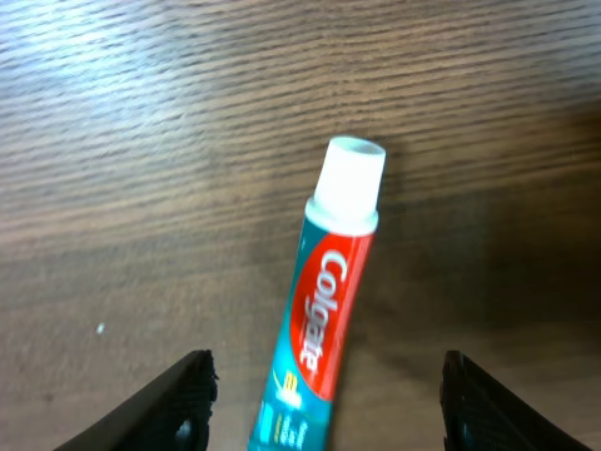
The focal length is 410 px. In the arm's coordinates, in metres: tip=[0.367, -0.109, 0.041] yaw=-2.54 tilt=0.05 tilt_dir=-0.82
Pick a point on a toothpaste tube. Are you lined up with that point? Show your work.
Toothpaste tube: at (342, 218)
Spot straight below the gripper: (329, 294)
Gap right in the image ~ 0.003 m
Gap up in the image ~ 0.024 m
Image right, in the arm's axes = (cos(yaw), sin(yaw)) = (cos(-2.54), sin(-2.54)) = (-0.824, -0.566)
Image up, in the arm's axes = (-sin(yaw), cos(yaw)) = (0.566, -0.824)
Move = gap right * image right + gap up * image up = 0.003 * (-0.824, -0.566) + 0.024 * (0.566, -0.824) = (0.011, -0.021) m
New position = tip + move = (0.367, -0.109) + (0.011, -0.021) = (0.378, -0.130) m
Length of the move = sqrt(0.011**2 + (-0.021)**2) = 0.024 m
Lined up (within 0.02 m)? 0.024 >= 0.02, so no
